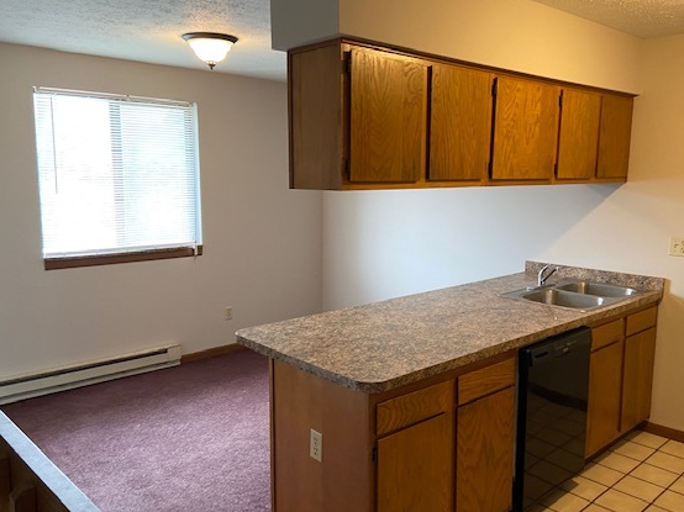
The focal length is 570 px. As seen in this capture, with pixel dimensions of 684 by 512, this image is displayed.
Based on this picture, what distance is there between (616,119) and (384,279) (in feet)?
7.82

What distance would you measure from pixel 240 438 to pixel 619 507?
211 cm

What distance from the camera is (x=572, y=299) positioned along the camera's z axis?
3394 mm

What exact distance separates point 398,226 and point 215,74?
2.02 metres

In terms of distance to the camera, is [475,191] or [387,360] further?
[475,191]

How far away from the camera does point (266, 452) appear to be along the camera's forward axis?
3.34m

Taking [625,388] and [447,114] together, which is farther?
[625,388]

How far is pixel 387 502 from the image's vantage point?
6.64ft

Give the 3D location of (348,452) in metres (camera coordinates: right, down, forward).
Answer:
(0.02, 0.69, 2.02)

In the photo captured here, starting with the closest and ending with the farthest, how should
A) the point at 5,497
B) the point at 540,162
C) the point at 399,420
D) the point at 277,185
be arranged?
the point at 5,497 < the point at 399,420 < the point at 540,162 < the point at 277,185

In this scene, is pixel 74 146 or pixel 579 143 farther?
pixel 74 146

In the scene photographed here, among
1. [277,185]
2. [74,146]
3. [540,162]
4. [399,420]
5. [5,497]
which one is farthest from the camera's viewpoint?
[277,185]

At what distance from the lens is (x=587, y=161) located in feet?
10.7

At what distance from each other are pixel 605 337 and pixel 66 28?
11.6 ft

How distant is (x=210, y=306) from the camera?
503 cm

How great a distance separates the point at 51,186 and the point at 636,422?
4.21 m

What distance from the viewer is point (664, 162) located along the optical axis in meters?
3.37

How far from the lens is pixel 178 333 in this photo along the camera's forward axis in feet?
15.9

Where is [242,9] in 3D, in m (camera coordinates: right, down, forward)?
(-0.51, -1.26, 2.90)

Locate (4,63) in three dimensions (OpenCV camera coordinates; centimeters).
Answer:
(-225, -129, 382)

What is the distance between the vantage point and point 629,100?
3.48 meters

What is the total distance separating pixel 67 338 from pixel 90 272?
51 cm

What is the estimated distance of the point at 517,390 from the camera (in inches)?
99.5
